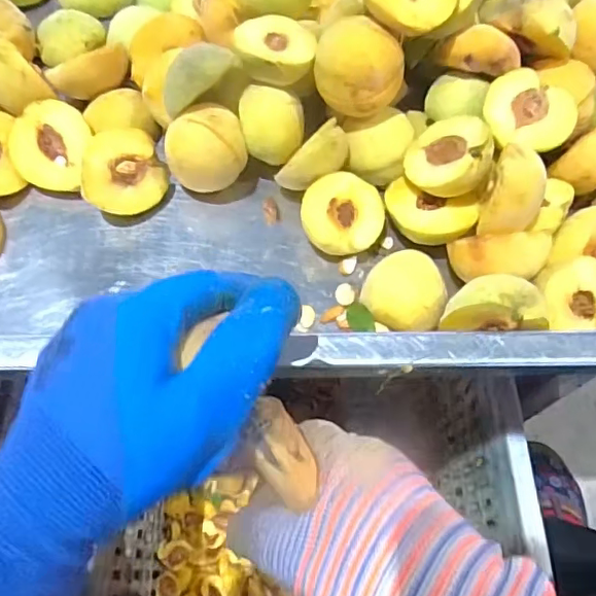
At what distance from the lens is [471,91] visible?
38.9cm

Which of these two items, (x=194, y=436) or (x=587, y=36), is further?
(x=587, y=36)

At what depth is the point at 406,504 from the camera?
0.22 meters

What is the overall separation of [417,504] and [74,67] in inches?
14.94

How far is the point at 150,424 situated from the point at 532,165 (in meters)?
0.27

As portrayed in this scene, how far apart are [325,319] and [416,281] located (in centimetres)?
6.3

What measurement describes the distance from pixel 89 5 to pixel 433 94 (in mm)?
299

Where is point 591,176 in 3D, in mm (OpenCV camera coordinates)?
(200, -83, 393)

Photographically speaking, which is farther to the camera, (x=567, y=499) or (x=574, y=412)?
(x=574, y=412)

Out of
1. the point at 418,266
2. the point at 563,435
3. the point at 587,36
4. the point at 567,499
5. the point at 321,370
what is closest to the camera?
the point at 321,370

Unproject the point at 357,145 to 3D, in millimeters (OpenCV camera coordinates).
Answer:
(44, -111, 420)

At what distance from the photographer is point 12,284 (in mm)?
386

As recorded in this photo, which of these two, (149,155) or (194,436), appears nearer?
(194,436)

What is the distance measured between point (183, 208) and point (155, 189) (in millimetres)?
24

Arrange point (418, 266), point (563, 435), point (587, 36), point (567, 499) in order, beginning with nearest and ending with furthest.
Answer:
point (418, 266), point (587, 36), point (567, 499), point (563, 435)

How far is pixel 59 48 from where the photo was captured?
0.46 metres

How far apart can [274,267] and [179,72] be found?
141mm

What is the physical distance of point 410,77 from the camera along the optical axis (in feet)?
1.53

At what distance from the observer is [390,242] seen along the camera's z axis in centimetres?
40.5

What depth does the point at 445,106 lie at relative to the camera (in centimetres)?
39.6

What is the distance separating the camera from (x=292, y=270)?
0.40 meters

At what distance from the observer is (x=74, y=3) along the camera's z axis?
18.90 inches

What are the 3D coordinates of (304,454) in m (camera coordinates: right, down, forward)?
(0.003, 0.064, 0.236)
